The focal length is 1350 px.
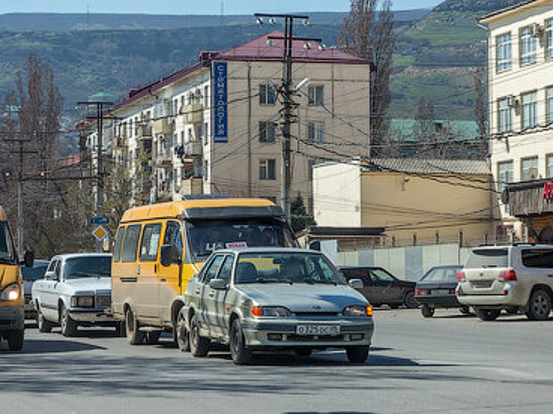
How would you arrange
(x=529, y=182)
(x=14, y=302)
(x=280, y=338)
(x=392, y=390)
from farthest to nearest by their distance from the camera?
(x=529, y=182), (x=14, y=302), (x=280, y=338), (x=392, y=390)

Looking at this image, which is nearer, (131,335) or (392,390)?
(392,390)

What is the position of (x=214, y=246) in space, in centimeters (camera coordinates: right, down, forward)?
(-104, 66, 2244)

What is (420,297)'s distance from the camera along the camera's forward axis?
44.4 metres

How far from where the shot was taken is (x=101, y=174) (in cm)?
7988

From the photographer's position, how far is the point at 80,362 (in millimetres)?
20114

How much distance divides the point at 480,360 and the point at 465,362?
1.35 feet

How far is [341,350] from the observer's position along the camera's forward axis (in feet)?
68.4

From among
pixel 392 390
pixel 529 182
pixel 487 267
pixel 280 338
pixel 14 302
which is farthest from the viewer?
pixel 529 182

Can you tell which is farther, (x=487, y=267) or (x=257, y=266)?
(x=487, y=267)

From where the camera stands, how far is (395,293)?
51.9 meters

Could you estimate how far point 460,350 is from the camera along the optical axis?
23.0 metres

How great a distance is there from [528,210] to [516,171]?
46.0 feet

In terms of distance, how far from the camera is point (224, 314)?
770 inches

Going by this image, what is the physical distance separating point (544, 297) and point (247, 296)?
19.2 m

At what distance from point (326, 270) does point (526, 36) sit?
49151mm

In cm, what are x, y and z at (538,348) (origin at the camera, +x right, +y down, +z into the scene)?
(457, 247, 2367)

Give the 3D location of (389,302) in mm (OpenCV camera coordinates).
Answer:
(4340, 3643, 51877)

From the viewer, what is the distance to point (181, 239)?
22.8 metres

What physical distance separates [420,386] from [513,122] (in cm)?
5364

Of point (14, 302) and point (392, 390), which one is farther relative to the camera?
point (14, 302)

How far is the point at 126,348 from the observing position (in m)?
23.5

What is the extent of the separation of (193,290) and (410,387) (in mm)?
6419
